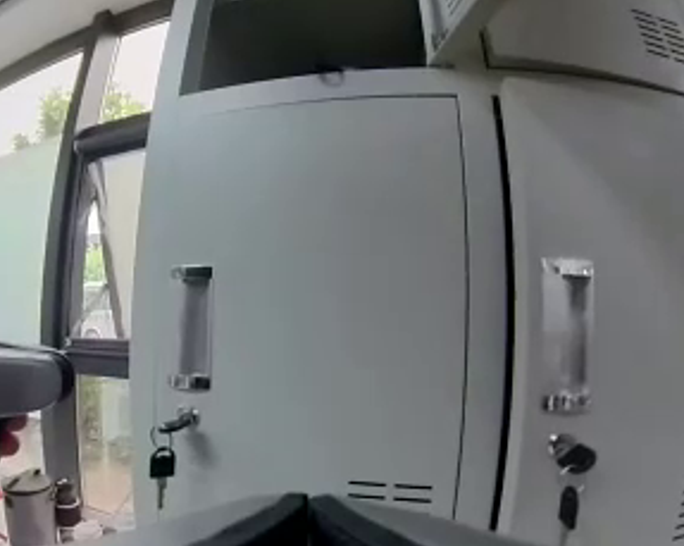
Input: Quick one: the point at (496,473) nearer the lens than the point at (67,175)? Write 1 for yes and 0 for no.
Output: 1
Input: Depth of the point at (454,27) from the viewer (millimeters)? A rough figure will do. Tell me briefly.
Output: Its depth is about 264 millimeters.
Input: What's the depth of the point at (589,401) in this frame (millimeters)? A rough figure will do. Tell me briefly.
Output: Somewhere near 220 millimeters.
